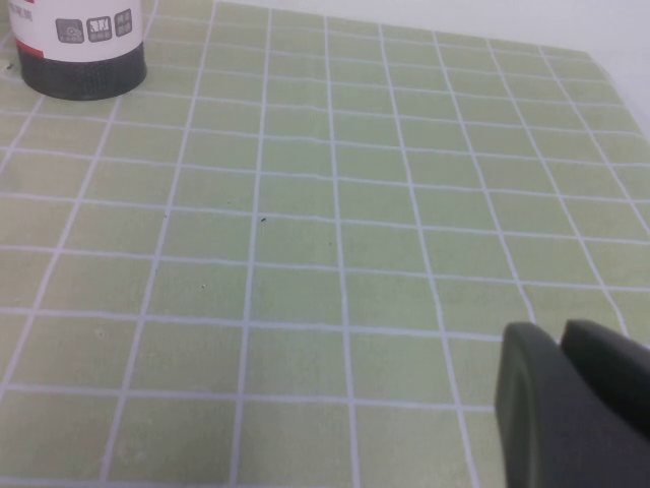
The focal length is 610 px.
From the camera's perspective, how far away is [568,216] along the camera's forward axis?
326mm

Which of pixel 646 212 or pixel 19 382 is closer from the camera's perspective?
pixel 19 382

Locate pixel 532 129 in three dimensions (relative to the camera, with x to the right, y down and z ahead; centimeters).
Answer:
(13.3, -8.1, 39.3)

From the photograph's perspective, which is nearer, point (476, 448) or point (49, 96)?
point (476, 448)

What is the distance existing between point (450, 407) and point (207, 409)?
0.086m

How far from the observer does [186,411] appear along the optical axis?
20.7 centimetres

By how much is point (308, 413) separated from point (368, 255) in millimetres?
90

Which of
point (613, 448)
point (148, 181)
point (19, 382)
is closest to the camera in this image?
point (613, 448)

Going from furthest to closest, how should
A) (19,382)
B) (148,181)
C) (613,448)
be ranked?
(148,181)
(19,382)
(613,448)

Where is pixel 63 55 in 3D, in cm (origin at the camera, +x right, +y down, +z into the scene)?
(-13.7, -10.6, 32.7)

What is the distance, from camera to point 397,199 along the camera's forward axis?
31.5cm

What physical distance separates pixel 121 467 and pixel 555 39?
47.4 centimetres

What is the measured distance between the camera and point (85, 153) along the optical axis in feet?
1.016

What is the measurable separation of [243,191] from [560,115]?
0.235 metres

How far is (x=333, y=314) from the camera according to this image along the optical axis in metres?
0.249

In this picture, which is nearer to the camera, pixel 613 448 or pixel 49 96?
pixel 613 448

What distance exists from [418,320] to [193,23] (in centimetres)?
30.0

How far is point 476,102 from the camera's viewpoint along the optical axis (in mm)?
412

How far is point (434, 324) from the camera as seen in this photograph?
0.828 feet

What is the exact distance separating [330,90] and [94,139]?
5.97 inches

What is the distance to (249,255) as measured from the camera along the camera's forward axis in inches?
10.58

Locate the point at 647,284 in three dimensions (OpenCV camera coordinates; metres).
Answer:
(0.152, 0.013, 0.292)

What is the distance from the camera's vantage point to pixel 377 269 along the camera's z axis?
0.272 meters
